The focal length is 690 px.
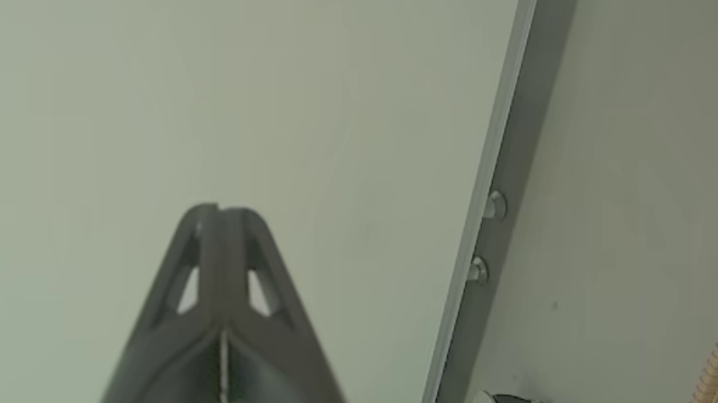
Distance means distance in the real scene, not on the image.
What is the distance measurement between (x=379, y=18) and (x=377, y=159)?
15.2 cm

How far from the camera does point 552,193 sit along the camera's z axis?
0.84 m

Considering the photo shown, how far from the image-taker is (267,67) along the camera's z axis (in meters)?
0.68

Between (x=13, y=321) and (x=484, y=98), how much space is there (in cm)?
56.6

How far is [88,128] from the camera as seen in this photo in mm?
648

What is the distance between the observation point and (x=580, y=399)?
0.81 meters

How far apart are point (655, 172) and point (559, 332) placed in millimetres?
226

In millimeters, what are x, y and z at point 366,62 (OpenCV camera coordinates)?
(6, -141, 709)

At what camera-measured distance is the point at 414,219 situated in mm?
815

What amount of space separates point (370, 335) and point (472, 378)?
18.4cm

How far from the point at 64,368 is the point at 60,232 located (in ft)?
0.59

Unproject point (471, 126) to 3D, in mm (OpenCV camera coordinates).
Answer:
(116, -81, 777)

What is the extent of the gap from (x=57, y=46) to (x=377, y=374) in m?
0.58

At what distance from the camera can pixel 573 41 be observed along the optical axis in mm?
764

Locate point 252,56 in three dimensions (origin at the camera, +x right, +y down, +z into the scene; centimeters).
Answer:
(-10.5, -14.5, 67.3)

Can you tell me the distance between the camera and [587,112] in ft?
2.58

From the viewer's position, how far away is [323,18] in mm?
676

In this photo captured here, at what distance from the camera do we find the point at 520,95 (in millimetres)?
779
